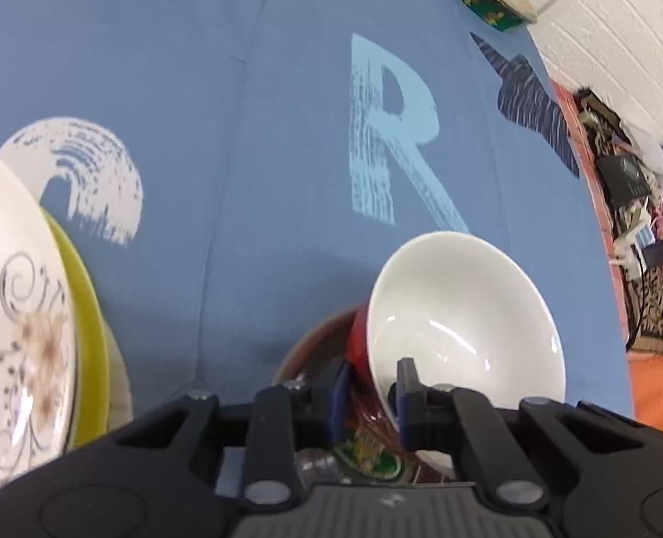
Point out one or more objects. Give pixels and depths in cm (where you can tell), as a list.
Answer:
- dark patterned bowl [320, 346]
- blue tablecloth [266, 139]: 27.8 cm
- yellow-green plate [87, 318]: 16.9 cm

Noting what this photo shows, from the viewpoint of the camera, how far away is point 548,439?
2.86 inches

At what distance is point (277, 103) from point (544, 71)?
1.730 ft

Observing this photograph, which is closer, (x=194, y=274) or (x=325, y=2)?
(x=194, y=274)

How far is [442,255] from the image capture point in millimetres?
183

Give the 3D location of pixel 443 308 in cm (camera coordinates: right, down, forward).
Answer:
(5.2, 1.9, 19.6)

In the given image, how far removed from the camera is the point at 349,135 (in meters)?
0.32

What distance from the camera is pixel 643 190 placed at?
2.308 feet

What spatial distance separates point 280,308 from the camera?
24.0 centimetres

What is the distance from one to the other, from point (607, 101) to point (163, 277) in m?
1.06

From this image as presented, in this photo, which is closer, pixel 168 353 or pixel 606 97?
pixel 168 353

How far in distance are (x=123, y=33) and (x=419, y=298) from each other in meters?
0.28

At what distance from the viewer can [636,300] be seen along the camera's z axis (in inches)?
24.30

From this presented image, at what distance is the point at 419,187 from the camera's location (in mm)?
329

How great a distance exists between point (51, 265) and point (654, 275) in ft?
3.11

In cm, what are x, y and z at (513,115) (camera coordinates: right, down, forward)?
(21.6, -18.8, 46.3)

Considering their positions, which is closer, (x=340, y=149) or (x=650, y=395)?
(x=340, y=149)

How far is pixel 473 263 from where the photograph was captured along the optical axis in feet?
0.62
